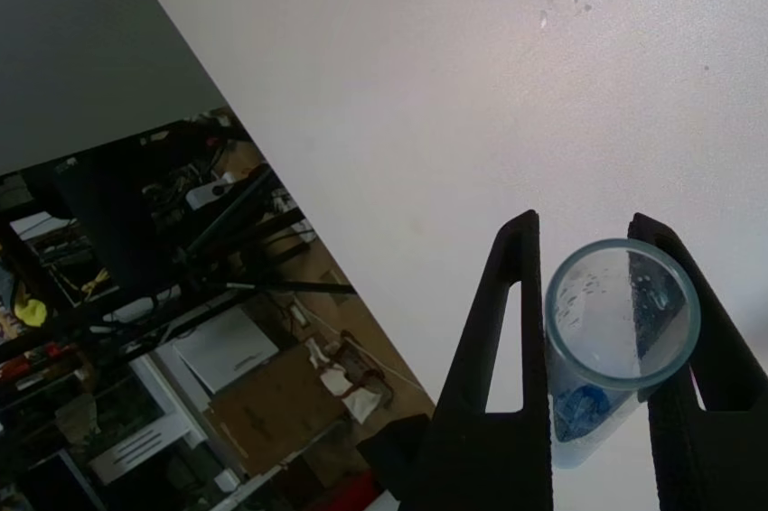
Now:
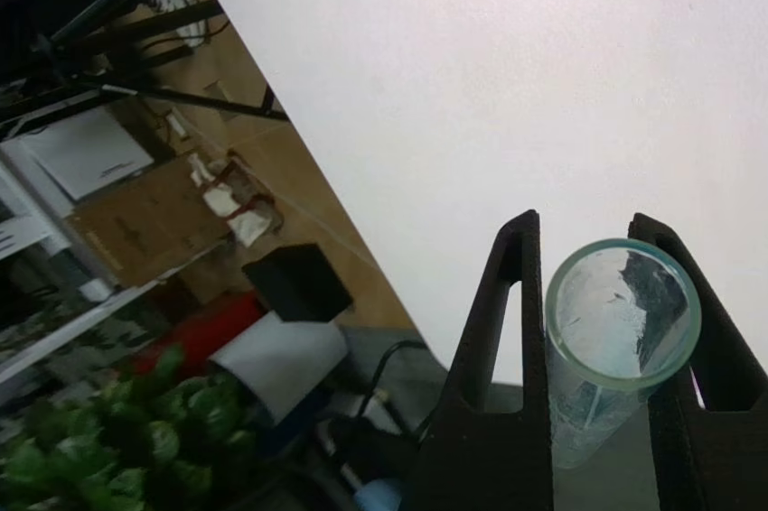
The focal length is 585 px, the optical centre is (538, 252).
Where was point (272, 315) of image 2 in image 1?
[387, 494]
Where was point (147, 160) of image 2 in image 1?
[273, 350]
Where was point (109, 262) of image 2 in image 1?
[238, 451]
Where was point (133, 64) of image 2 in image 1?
[261, 264]
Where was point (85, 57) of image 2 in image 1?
[212, 261]
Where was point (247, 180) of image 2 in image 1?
[358, 357]
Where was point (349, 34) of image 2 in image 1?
[383, 178]
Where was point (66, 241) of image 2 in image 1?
[203, 434]
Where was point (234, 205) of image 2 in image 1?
[347, 383]
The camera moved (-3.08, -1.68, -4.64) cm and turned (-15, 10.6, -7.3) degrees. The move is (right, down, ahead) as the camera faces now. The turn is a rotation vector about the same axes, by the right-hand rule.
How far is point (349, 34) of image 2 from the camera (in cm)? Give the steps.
Match in image 1: (383, 178)
Lens distortion: small
Without the rotation = (383, 178) rotated by (15, -10.6, 7.3) degrees = (265, -29)
Disparity in x = 265 − 349 = -84 px
Pixels from centre = 265 − 538 = -273 px
Depth = (focal length × move right − pixels from centre × move ahead) / disparity = (585 × (-3.08) − (-273) × (-4.64)) / (-84) = (-1801.8 − 1266.72) / (-84) = -3068.52 / (-84) = 36.5 cm
